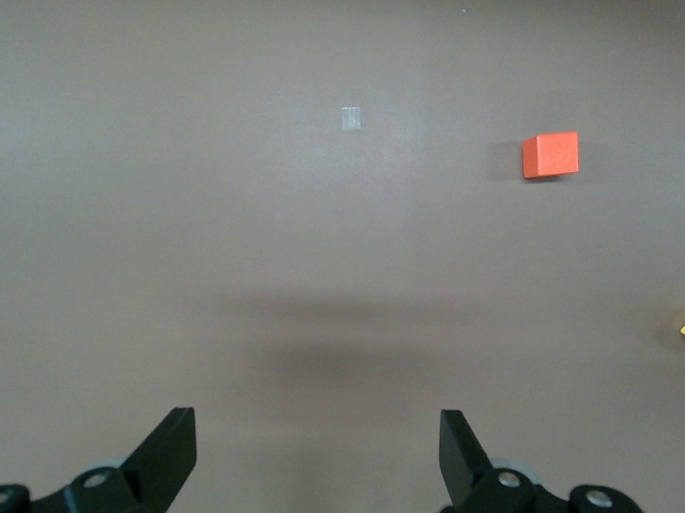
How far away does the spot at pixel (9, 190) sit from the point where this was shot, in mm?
Approximately 578 mm
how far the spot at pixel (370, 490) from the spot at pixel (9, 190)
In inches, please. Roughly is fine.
Approximately 27 in
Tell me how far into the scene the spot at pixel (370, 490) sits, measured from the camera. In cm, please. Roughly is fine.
Approximately 61 cm
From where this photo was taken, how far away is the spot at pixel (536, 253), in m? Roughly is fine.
Approximately 0.56 m
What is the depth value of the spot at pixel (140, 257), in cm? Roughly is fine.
Approximately 58 cm
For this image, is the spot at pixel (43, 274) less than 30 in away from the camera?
Yes
